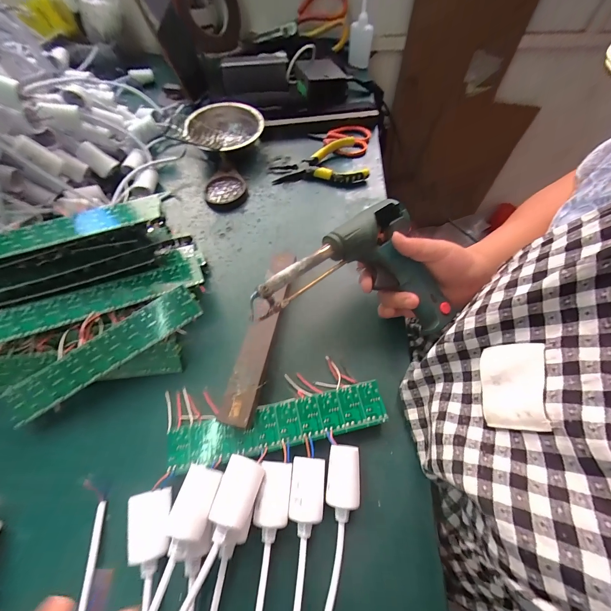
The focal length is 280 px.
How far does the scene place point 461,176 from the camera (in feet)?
2.886

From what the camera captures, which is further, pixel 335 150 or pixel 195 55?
pixel 195 55

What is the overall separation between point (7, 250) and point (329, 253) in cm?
31.4

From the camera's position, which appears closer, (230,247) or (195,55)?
(230,247)

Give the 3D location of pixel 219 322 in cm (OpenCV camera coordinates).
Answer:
(-11.0, 2.2, 35.5)

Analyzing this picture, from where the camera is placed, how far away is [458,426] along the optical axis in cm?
21.2

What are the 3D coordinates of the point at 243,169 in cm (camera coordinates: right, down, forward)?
(-10.1, -22.4, 45.5)

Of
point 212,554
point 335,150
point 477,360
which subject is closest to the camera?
point 212,554

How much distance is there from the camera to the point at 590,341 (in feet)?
0.565

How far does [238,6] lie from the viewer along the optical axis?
0.557 m

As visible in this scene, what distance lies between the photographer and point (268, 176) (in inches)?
17.76

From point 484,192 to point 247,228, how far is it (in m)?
0.915

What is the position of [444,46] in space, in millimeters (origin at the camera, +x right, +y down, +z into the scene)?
(326, -606, 649)

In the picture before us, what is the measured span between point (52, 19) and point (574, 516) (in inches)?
40.88

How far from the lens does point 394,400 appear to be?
0.278m

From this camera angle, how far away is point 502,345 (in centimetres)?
20.9

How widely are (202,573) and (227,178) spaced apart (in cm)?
46.4

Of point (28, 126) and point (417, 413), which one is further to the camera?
point (28, 126)

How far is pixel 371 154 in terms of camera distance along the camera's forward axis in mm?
456

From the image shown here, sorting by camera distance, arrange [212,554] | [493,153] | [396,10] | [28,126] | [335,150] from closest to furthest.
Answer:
1. [212,554]
2. [28,126]
3. [335,150]
4. [396,10]
5. [493,153]

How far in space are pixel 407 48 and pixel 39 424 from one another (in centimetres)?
85.5

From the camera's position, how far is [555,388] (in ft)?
0.571

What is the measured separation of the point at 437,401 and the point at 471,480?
66 mm
